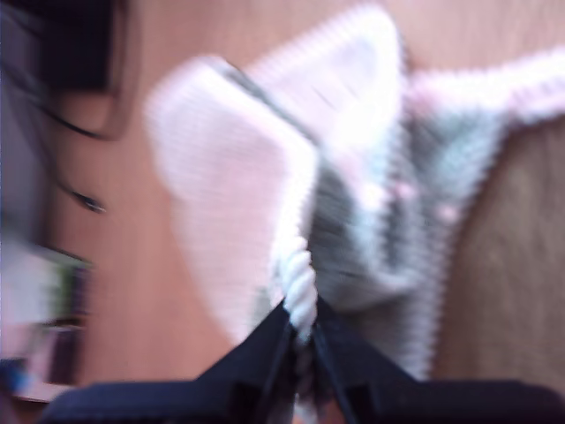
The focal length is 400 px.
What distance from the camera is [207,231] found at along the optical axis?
0.27 meters

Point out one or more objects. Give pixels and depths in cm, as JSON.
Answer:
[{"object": "tea towel", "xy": [265, 212], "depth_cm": 23.8}]

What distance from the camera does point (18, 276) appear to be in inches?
14.81

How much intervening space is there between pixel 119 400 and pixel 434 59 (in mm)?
179

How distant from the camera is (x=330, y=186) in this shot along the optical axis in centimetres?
20.0

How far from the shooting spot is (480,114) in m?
0.16

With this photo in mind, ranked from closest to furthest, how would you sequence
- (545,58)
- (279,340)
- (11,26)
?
1. (279,340)
2. (545,58)
3. (11,26)

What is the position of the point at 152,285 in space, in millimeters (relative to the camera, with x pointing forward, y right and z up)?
(320, -109, -55)

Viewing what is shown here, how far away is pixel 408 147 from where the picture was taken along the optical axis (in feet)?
0.61

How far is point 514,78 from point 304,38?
4.48 inches

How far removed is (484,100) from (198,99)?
167 mm

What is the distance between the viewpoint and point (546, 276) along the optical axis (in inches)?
6.08

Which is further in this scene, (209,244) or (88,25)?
(88,25)

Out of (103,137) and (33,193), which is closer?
(103,137)

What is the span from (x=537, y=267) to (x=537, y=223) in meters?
0.02

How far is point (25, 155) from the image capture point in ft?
1.49

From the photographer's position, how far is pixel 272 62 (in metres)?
0.24

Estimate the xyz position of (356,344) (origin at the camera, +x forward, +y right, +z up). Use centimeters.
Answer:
(9.4, 1.6, -3.0)
